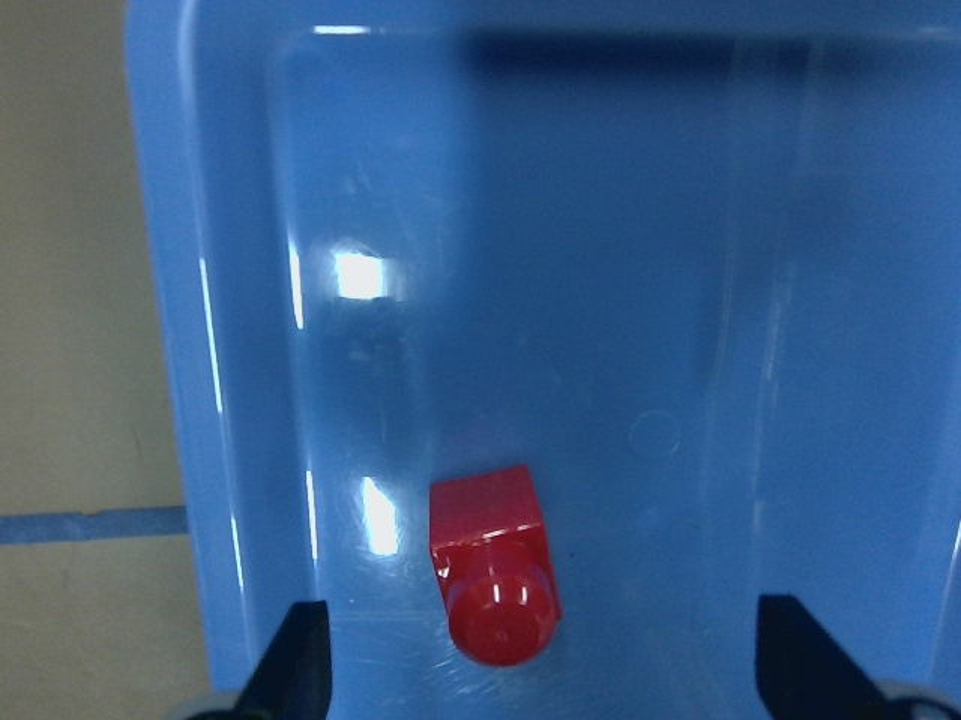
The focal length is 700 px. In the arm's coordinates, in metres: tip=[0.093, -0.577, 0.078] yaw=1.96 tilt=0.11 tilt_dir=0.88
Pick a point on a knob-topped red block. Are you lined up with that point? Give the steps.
Knob-topped red block: pixel (488, 536)
Going straight down, the gripper lands at: (532, 587)
Error right in the image ≈ -0.010 m
Error up in the image ≈ 0.007 m
Image right, in the arm's axes = (cos(yaw), sin(yaw)) = (cos(1.96), sin(1.96)) = (-0.379, 0.925)
Image up, in the arm's axes = (-sin(yaw), cos(yaw)) = (-0.925, -0.379)
Move = error right × image right + error up × image up = -0.010 × (-0.379, 0.925) + 0.007 × (-0.925, -0.379) = (-0.003, -0.012) m
New position = tip + move = (0.093, -0.577) + (-0.003, -0.012) = (0.090, -0.589) m
Distance to move = √((-0.003)² + (-0.012)²) = 0.012 m
Lined up (within 0.02 m)? 0.012 < 0.02, so yes
